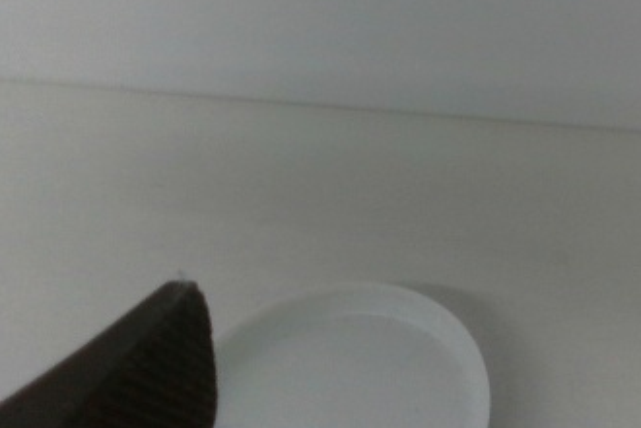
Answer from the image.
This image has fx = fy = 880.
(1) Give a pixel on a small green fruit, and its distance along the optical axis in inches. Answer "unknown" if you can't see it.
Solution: unknown
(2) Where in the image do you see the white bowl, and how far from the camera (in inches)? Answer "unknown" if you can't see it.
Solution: (354, 372), 20 in
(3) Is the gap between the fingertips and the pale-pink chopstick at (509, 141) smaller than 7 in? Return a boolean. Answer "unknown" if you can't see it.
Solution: unknown
